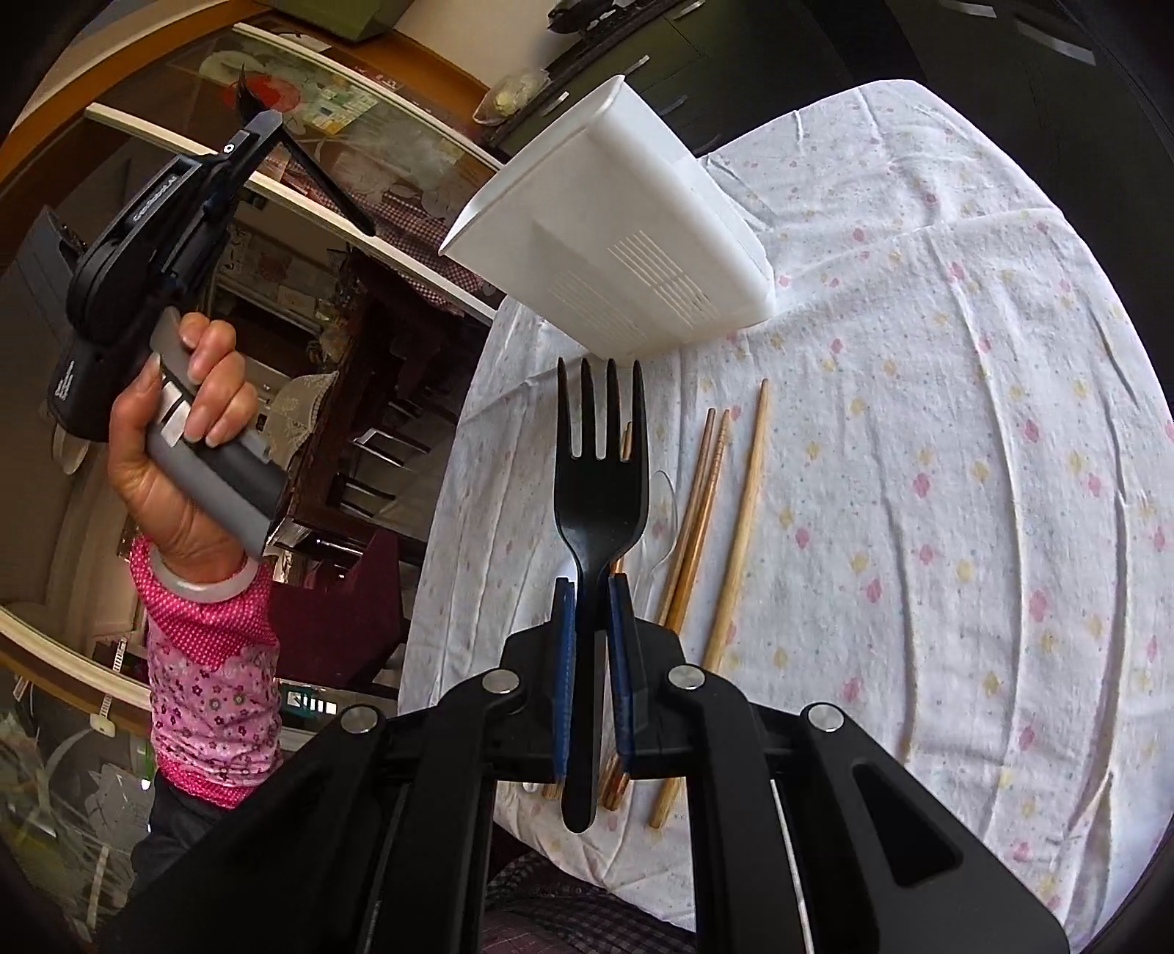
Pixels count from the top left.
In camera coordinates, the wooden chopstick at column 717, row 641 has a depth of 19.5 centimetres.
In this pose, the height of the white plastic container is 15.7 centimetres.
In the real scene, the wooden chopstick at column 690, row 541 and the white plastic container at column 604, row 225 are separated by 16.6 centimetres, point to point.
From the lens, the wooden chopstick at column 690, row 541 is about 22.8 centimetres away.
